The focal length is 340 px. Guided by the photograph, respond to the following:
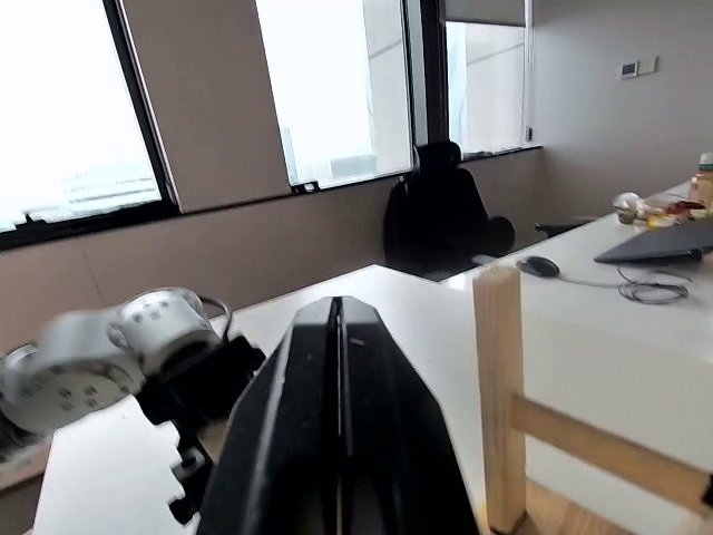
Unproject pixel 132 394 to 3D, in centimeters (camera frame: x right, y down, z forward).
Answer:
(-16.7, 8.3, 26.4)

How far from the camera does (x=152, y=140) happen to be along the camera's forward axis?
1285mm

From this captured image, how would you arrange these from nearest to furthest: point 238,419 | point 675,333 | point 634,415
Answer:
point 238,419 → point 634,415 → point 675,333

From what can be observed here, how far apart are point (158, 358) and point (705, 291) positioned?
881 mm

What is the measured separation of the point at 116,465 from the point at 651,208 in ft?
4.801

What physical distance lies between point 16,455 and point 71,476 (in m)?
0.210

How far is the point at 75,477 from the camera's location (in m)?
0.422

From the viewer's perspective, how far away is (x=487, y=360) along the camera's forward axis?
0.217 meters

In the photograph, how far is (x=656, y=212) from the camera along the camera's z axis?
100.5 centimetres

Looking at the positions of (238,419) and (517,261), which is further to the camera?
(517,261)

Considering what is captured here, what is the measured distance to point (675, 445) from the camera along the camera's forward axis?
0.347 m

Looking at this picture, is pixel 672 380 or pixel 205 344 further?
pixel 672 380

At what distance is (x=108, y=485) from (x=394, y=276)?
73.2 centimetres

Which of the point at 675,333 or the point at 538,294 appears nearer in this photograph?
the point at 675,333

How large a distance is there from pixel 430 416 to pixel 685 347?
0.639 metres

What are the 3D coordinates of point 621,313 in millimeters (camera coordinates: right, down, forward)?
(481, 47, 595)

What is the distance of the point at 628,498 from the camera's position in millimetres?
304

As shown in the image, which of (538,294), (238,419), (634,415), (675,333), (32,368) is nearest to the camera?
(238,419)

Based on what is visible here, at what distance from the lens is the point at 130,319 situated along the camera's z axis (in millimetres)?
263

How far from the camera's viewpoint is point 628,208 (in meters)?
1.081

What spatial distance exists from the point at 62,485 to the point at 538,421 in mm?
536

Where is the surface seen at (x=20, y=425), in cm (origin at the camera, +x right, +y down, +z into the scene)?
(-24.7, 10.5, 25.1)

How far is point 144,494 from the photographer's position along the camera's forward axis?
384 mm
